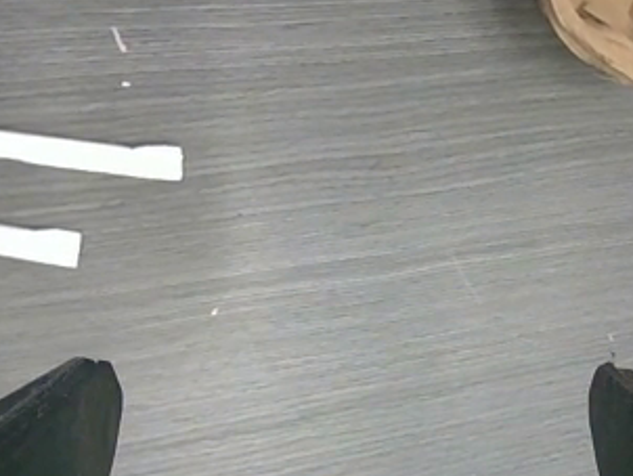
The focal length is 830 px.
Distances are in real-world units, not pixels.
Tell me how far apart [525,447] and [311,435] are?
11.3 centimetres

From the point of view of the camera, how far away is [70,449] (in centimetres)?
12.6

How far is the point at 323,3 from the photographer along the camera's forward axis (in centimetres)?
36.2

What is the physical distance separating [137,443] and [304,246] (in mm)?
112

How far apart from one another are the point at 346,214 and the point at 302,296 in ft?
0.14

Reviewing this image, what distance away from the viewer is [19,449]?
10.8 centimetres

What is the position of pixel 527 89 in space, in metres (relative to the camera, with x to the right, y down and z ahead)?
(0.101, -0.071, 0.391)

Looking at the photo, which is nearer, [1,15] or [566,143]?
[1,15]

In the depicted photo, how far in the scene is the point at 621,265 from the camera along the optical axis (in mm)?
413

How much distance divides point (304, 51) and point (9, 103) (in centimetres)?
12.2

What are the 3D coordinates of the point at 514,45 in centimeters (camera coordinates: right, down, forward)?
(9.4, -9.1, 38.7)

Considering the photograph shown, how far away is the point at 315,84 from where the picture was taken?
365mm

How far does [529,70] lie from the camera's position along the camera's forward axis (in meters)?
0.39

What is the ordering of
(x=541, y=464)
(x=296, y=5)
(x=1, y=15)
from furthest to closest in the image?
(x=541, y=464) → (x=296, y=5) → (x=1, y=15)

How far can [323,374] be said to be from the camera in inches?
14.83

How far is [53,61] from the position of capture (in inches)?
13.24

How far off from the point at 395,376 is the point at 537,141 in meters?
0.13

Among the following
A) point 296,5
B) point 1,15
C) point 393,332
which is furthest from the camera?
point 393,332

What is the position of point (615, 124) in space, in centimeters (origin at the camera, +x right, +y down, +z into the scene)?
(14.9, -5.6, 40.5)

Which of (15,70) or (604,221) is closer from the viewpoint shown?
(15,70)

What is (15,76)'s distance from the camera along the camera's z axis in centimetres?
33.3

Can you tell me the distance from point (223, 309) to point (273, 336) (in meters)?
0.03

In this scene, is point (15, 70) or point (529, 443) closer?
point (15, 70)
